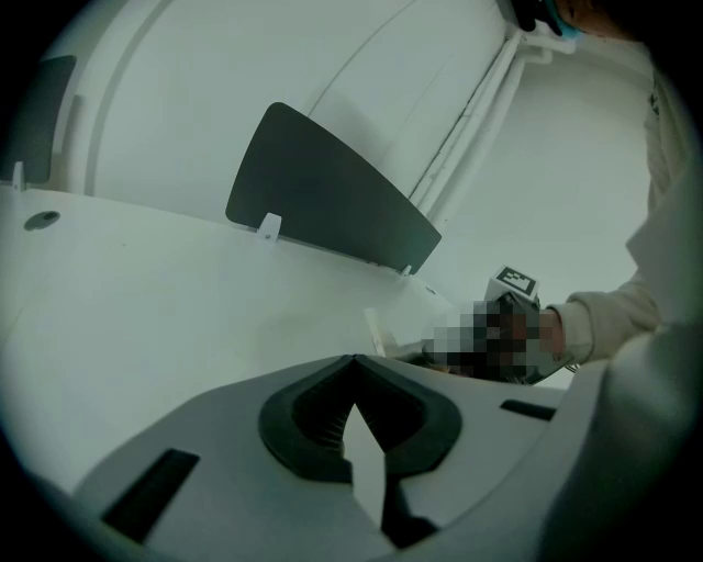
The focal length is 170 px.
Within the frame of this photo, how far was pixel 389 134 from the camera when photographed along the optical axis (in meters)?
0.44

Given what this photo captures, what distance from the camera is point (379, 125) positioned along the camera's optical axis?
0.41m

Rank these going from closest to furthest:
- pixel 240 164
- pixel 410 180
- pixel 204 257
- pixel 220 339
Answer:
pixel 220 339 < pixel 204 257 < pixel 240 164 < pixel 410 180

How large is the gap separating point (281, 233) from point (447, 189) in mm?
812

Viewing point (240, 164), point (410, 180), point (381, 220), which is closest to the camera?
point (240, 164)

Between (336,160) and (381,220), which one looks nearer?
(336,160)

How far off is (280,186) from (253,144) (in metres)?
0.09

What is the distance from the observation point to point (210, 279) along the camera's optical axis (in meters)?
0.18

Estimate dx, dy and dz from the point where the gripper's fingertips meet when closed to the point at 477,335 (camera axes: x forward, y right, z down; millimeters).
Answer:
(42, 129, 9)

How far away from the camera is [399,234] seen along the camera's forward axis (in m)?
0.57

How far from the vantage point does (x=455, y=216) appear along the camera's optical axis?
821mm

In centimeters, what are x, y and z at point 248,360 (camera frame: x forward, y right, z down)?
(13.5, -10.0, 7.9)

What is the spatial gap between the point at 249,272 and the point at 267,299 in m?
0.06

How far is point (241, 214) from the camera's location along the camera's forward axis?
28.1 cm

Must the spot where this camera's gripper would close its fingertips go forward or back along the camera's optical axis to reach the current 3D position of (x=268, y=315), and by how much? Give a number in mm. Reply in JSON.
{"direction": "forward", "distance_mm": 83}

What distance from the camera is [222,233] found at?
10.53 inches

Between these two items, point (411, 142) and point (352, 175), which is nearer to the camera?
point (352, 175)

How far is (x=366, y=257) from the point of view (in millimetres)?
558

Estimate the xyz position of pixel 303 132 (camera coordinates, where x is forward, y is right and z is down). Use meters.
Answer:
(0.243, -0.091, -0.274)

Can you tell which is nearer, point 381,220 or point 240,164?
point 240,164

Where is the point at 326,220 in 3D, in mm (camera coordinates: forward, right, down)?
(395, -64, -146)

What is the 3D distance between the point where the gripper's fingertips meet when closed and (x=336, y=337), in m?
0.12

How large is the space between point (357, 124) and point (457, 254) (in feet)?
2.62

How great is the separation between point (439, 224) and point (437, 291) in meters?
0.38

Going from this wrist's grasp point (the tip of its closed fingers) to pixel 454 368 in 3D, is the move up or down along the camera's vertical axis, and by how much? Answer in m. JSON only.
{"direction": "down", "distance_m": 0.056}

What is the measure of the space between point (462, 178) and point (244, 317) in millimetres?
1012

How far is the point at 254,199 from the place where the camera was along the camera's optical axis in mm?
278
